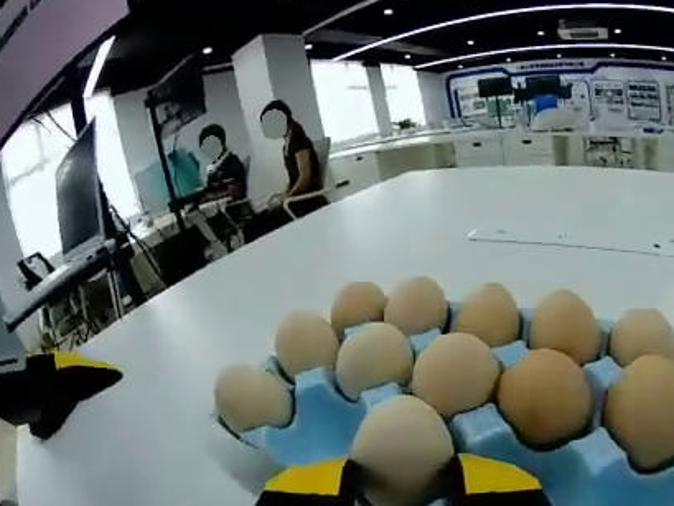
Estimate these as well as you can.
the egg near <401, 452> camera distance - 102 millimeters
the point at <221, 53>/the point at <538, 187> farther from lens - the point at <221, 53>
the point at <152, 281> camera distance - 2486 millimeters
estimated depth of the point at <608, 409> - 95 millimeters
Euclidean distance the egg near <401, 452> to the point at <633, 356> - 122 millimeters
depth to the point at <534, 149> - 2184 millimeters
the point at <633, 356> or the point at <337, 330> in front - the point at <633, 356>
